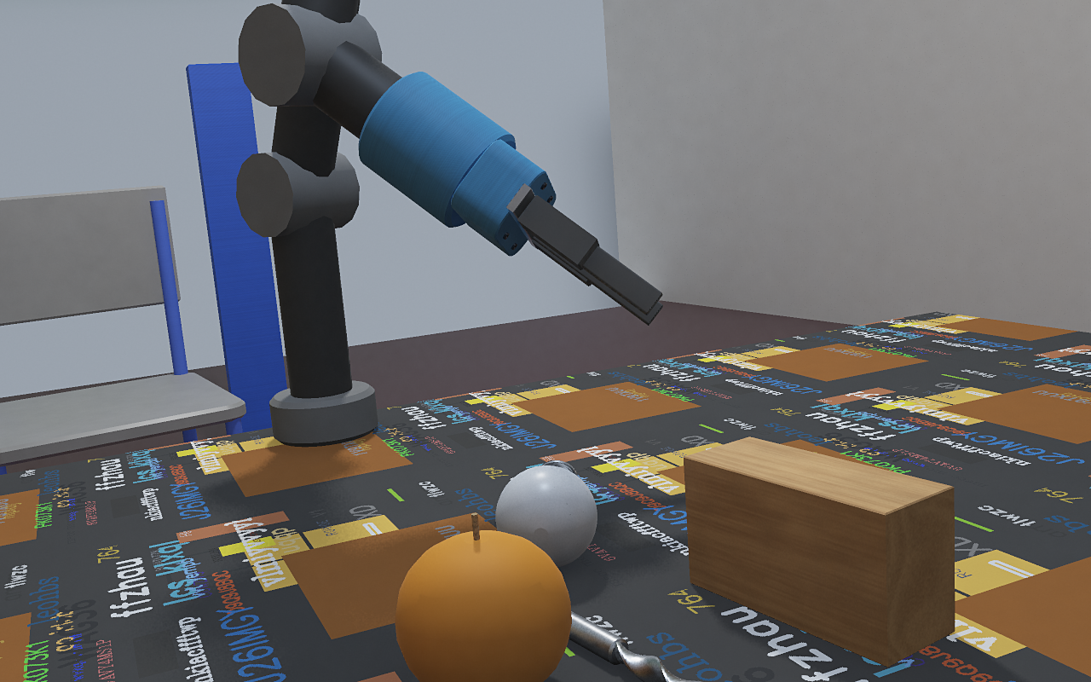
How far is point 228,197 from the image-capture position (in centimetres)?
296.5

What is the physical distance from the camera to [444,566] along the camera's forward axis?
0.386 meters

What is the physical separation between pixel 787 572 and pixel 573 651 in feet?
0.319

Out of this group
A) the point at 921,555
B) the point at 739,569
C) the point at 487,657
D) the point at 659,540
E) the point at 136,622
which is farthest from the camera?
the point at 659,540

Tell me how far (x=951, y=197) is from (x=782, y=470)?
3.979 m

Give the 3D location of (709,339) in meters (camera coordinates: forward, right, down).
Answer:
(4.533, 0.719, -0.006)

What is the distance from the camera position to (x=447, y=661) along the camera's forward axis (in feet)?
1.225

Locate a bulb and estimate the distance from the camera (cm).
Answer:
[550,511], 50.2 cm

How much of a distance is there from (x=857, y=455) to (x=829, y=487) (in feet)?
0.848

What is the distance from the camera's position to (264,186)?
76.6 cm

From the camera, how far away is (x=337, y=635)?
0.469m

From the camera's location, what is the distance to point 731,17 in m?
4.960

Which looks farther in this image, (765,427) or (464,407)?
(464,407)

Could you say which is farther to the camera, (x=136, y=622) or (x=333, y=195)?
(x=333, y=195)

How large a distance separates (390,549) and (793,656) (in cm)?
23.9

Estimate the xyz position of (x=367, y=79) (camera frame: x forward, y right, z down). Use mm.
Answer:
(652, -112, -164)

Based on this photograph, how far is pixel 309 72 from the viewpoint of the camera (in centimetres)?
64.4

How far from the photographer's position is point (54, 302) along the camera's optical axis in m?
2.022
